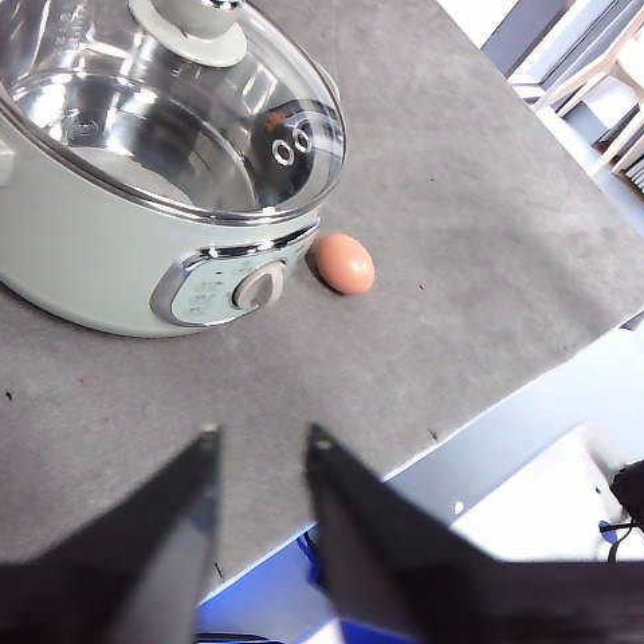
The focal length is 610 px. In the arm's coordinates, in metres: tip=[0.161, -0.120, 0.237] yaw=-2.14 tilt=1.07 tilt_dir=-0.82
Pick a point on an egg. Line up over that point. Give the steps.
Egg: at (345, 264)
Going straight down, the gripper lands at: (68, 642)
Offset right in the picture ≈ 0.172 m
Offset up in the picture ≈ 0.297 m
Picture right, in the arm's axes = (cos(yaw), sin(yaw)) = (cos(-2.14), sin(-2.14)) = (-0.539, -0.842)
Picture up, in the arm's axes = (-sin(yaw), cos(yaw)) = (0.842, -0.539)
Move = offset right × picture right + offset up × picture up = 0.172 × (-0.539, -0.842) + 0.297 × (0.842, -0.539) = (0.157, -0.305) m
New position = tip + move = (0.161, -0.120) + (0.157, -0.305) = (0.318, -0.425) m
Length of the move = √(0.157² + (-0.305)²) = 0.343 m
Lined up before the move (within 0.02 m)? 0.343 ≥ 0.02, so no
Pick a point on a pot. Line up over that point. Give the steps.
Pot: at (140, 154)
Going straight down, the gripper lands at: (68, 642)
Offset right in the picture ≈ -0.013 m, ignoring height (the point only appears right of the landing spot because of the viewpoint)
Offset up in the picture ≈ 0.345 m
Picture right, in the arm's axes = (cos(yaw), sin(yaw)) = (cos(-2.14), sin(-2.14)) = (-0.539, -0.842)
Picture up, in the arm's axes = (-sin(yaw), cos(yaw)) = (0.842, -0.539)
Move = offset right × picture right + offset up × picture up = -0.013 × (-0.539, -0.842) + 0.345 × (0.842, -0.539) = (0.297, -0.175) m
New position = tip + move = (0.161, -0.120) + (0.297, -0.175) = (0.458, -0.295) m
Length of the move = √(0.297² + (-0.175)²) = 0.345 m
Lined up before the move (within 0.02 m)? 0.345 ≥ 0.02, so no
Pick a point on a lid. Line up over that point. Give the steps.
Lid: at (205, 117)
Going straight down, the gripper lands at: (68, 642)
Offset right in the picture ≈ 0.024 m
Offset up in the picture ≈ 0.357 m
Picture right, in the arm's axes = (cos(yaw), sin(yaw)) = (cos(-2.14), sin(-2.14)) = (-0.539, -0.842)
Picture up, in the arm's axes = (-sin(yaw), cos(yaw)) = (0.842, -0.539)
Move = offset right × picture right + offset up × picture up = 0.024 × (-0.539, -0.842) + 0.357 × (0.842, -0.539) = (0.288, -0.213) m
New position = tip + move = (0.161, -0.120) + (0.288, -0.213) = (0.449, -0.333) m
Length of the move = √(0.288² + (-0.213)²) = 0.358 m
Lined up before the move (within 0.02 m)? 0.358 ≥ 0.02, so no
